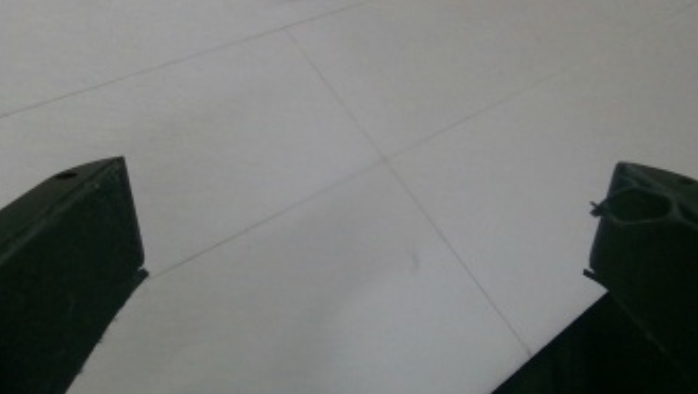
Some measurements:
Between pixel (327, 13) and pixel (96, 378), the more distant from the lens is pixel (327, 13).
Between pixel (684, 5) and pixel (211, 49), the more distant from the lens is pixel (684, 5).
Between pixel (482, 98) and pixel (654, 77), the more distant from the lens is pixel (654, 77).
The direct distance between pixel (684, 5) and pixel (482, 98) works out to 21.5 cm.
